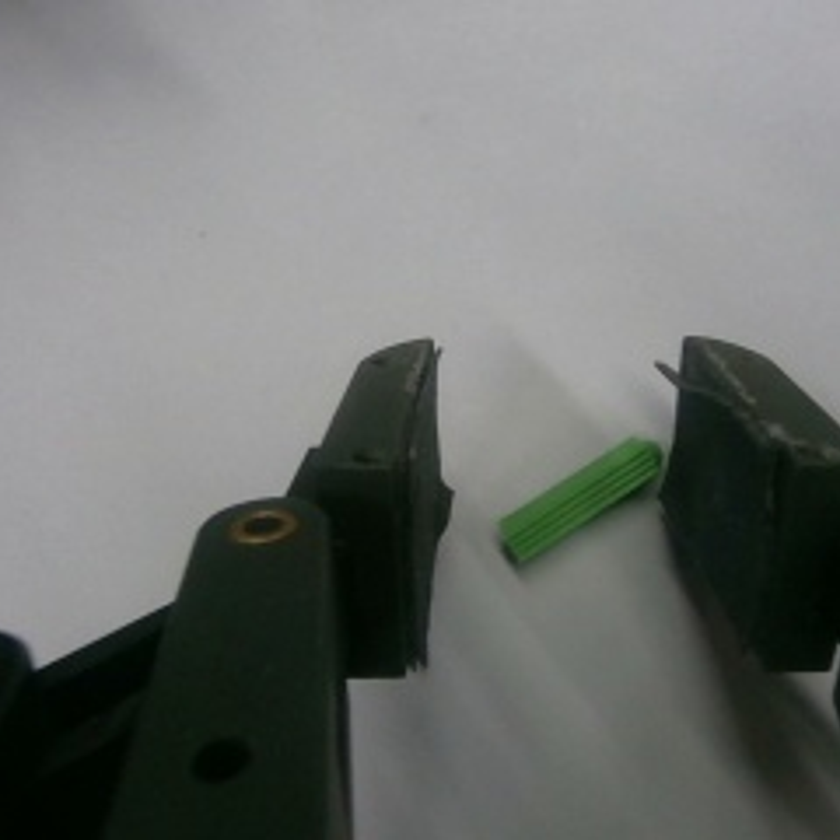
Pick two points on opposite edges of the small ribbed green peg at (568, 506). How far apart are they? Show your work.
Real span ≈ 2.6 cm
Edges: (501, 548), (659, 450)
Apparent span = √((659 − 501)² + (548 − 450)²) = 186 px
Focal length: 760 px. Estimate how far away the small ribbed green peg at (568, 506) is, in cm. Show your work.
Distance = focal length × real span / apparent span = 760 × 2.6 / 186 = 10.6 cm
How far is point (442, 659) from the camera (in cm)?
10.4
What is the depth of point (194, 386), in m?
0.14
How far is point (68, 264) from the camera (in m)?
0.16
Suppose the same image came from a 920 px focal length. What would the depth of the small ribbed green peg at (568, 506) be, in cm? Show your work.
Distance = focal length × real span / apparent span = 920 × 2.6 / 186 = 12.9 cm
